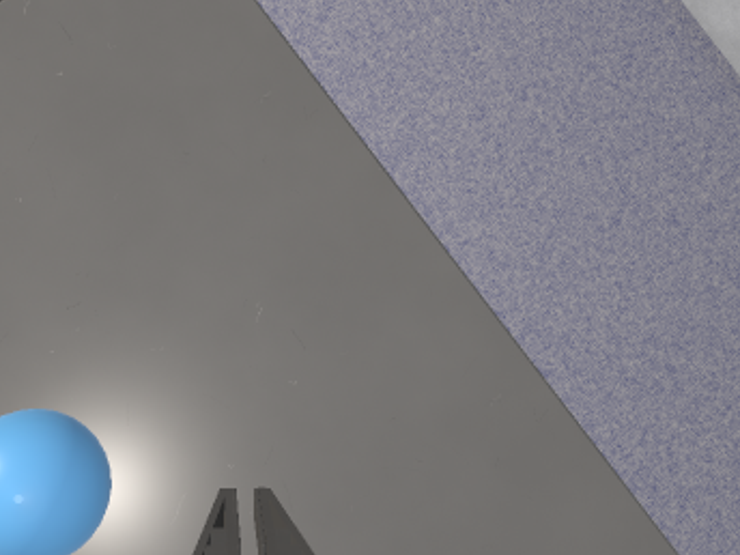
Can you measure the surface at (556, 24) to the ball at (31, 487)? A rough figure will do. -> 1398 millimetres
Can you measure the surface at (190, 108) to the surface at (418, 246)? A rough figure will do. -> 116 millimetres
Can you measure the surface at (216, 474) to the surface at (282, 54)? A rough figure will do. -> 184 millimetres
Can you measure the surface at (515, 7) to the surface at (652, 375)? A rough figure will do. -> 712 millimetres
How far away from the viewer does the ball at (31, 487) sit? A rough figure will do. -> 208 millimetres
